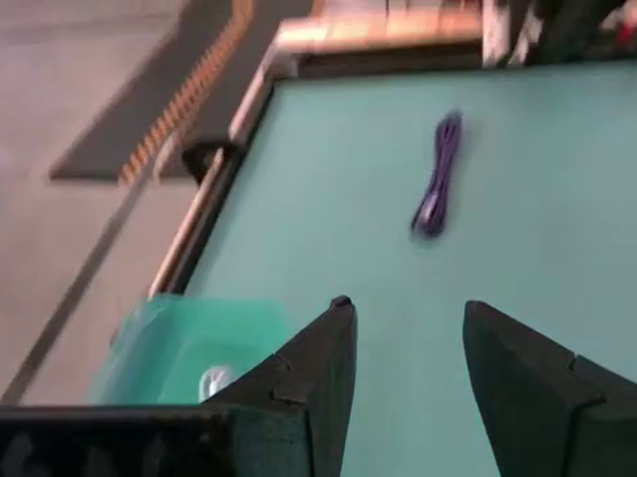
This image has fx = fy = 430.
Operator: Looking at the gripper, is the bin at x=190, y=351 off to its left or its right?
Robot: Hmm, left.
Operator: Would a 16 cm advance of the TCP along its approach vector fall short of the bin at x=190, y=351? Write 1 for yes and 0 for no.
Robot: 1
